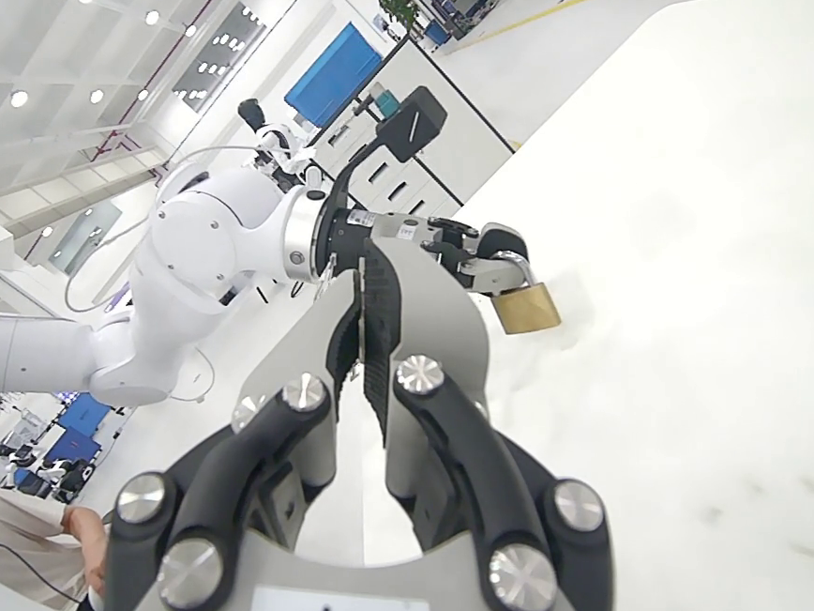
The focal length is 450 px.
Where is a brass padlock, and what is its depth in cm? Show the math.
Location: (526, 310)
Edge pixels: (494, 302), (542, 283)
Size in the image = √((542 - 494)² + (302 - 283)²) = 52 px
Real size ≈ 3.7 cm
Distance = focal length · real size / size in the image = 450 · 3.7 / 52 = 32.0 cm
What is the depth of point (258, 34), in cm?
564.1
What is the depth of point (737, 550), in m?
0.17
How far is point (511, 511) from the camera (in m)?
0.07
